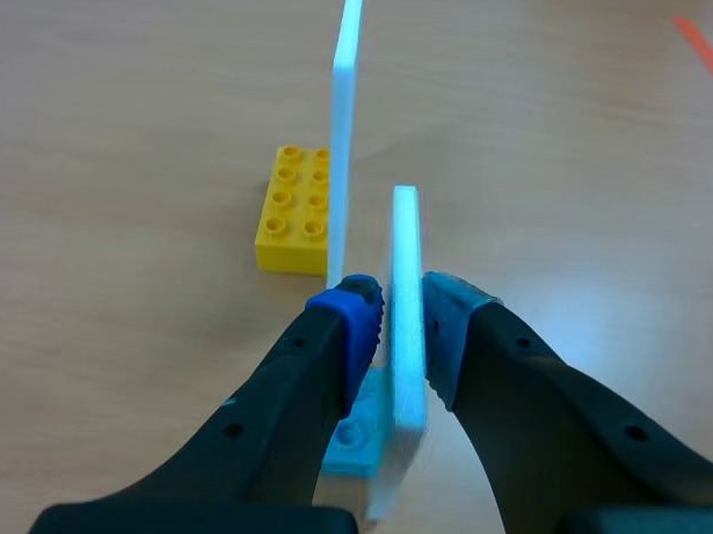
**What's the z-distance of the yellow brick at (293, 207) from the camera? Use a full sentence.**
From the lens, the yellow brick at (293, 207) is about 7.7 inches away.

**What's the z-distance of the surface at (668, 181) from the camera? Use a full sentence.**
From the lens, the surface at (668, 181) is about 10.0 inches away.

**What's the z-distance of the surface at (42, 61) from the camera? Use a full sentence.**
From the lens, the surface at (42, 61) is about 10.8 inches away.

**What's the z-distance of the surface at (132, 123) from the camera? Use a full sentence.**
From the lens, the surface at (132, 123) is about 9.5 inches away.

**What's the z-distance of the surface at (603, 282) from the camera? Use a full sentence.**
From the lens, the surface at (603, 282) is about 8.2 inches away.

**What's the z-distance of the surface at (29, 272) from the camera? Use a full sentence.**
From the lens, the surface at (29, 272) is about 7.2 inches away.

